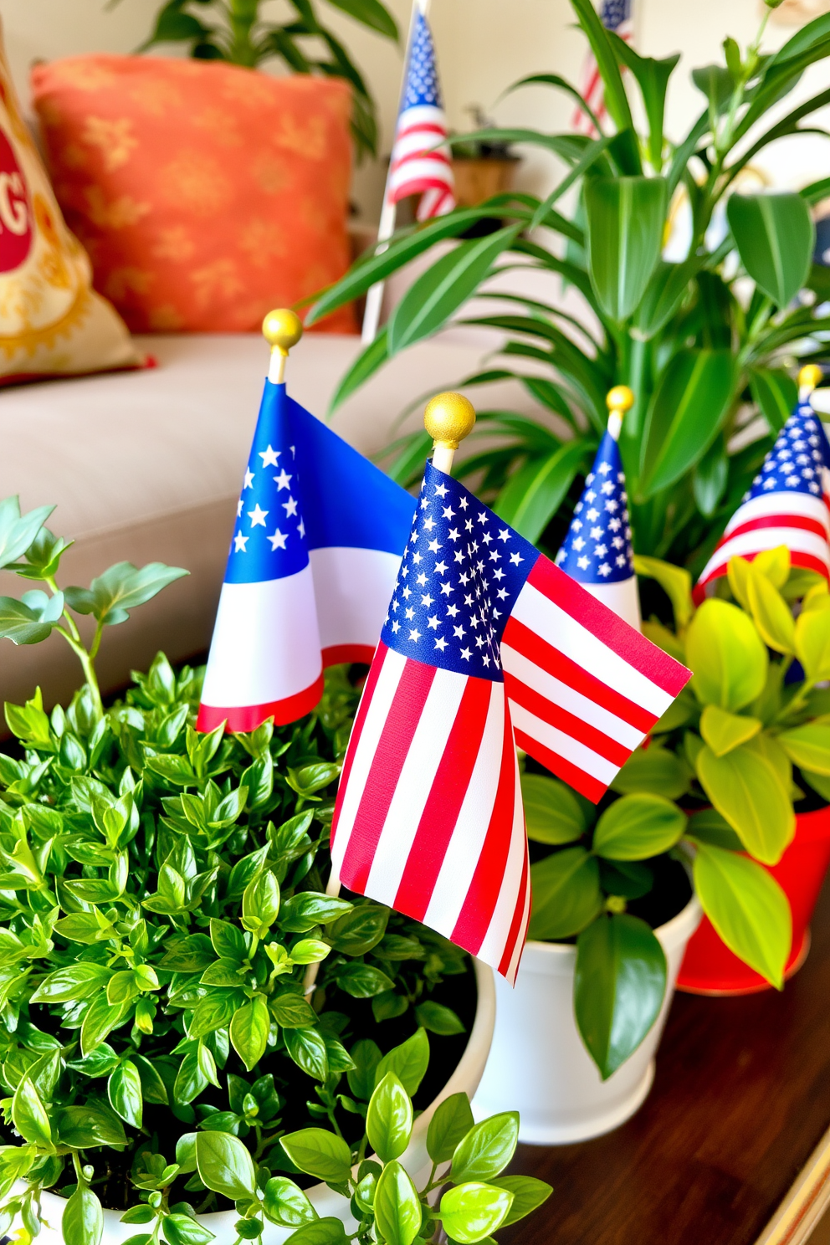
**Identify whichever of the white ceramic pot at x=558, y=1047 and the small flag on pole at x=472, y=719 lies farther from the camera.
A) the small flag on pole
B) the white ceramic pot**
B

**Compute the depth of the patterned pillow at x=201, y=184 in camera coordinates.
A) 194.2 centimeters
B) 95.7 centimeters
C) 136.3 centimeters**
C

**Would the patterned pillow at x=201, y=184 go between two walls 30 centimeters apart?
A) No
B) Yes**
A

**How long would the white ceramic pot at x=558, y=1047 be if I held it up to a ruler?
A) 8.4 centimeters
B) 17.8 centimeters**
B

